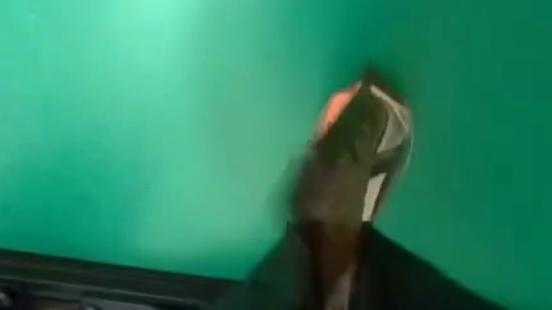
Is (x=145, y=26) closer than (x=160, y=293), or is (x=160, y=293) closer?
(x=145, y=26)

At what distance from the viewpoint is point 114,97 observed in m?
0.166

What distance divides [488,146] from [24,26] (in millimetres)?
186

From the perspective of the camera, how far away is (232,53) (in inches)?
6.32

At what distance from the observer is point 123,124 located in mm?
171

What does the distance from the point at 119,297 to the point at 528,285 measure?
0.201 metres

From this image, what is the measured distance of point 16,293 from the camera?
0.195m

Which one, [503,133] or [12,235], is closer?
[503,133]

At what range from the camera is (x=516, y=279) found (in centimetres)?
20.0

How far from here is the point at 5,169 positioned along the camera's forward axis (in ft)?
0.582

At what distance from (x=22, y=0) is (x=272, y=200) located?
120 millimetres

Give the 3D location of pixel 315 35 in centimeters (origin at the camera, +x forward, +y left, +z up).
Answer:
(15.8, -1.5, 4.5)

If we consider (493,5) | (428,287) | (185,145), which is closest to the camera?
(428,287)

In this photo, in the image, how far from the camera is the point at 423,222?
0.612ft

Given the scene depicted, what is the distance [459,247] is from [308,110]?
0.101 metres

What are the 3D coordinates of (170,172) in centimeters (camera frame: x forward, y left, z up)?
(18.0, 4.5, -0.8)

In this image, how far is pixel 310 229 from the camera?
91mm
